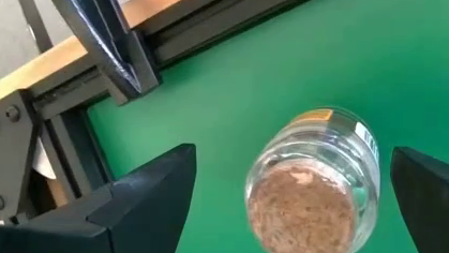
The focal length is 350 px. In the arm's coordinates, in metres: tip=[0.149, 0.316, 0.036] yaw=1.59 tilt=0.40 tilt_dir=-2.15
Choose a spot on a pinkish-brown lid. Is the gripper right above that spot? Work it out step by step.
Pinkish-brown lid: pixel (314, 198)
Spot straight below the gripper: (288, 164)
Gap right in the picture ≈ 0.011 m
Gap up in the picture ≈ -0.004 m
Picture right, in the arm's axes = (cos(yaw), sin(yaw)) = (cos(1.59), sin(1.59)) = (-0.019, 1.000)
Picture up, in the arm's axes = (-sin(yaw), cos(yaw)) = (-1.000, -0.019)
Move = gap right * picture right + gap up * picture up = 0.011 * (-0.019, 1.000) + (-0.004) * (-1.000, -0.019) = (0.004, 0.011) m
Target = tip + move = (0.149, 0.316) + (0.004, 0.011) = (0.153, 0.327) m
Distance to move = sqrt(0.004^2 + 0.011^2) = 0.012 m
Lined up (within 0.02 m)? 0.012 < 0.02, so yes
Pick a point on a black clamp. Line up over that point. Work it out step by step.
Black clamp: pixel (101, 18)
Spot straight below the gripper: (288, 164)
Gap right in the picture ≈ -0.085 m
Gap up in the picture ≈ 0.050 m
Picture right, in the arm's axes = (cos(yaw), sin(yaw)) = (cos(1.59), sin(1.59)) = (-0.019, 1.000)
Picture up, in the arm's axes = (-sin(yaw), cos(yaw)) = (-1.000, -0.019)
Move = gap right * picture right + gap up * picture up = -0.085 * (-0.019, 1.000) + 0.050 * (-1.000, -0.019) = (-0.048, -0.086) m
Target = tip + move = (0.149, 0.316) + (-0.048, -0.086) = (0.101, 0.230) m
Distance to move = sqrt((-0.048)^2 + (-0.086)^2) = 0.098 m
Lined up already (within 0.02 m)? 0.098 >= 0.02, so no
